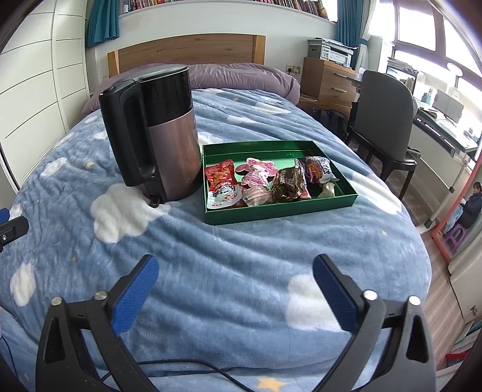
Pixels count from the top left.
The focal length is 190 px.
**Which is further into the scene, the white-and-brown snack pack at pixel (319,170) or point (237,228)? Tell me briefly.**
Probably the white-and-brown snack pack at pixel (319,170).

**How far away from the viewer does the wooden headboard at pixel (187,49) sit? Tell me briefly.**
About 1.25 m.

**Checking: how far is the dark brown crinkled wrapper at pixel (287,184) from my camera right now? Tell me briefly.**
It's 0.30 m away.

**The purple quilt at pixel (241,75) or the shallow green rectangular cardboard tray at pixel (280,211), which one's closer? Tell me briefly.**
The shallow green rectangular cardboard tray is closer to the camera.

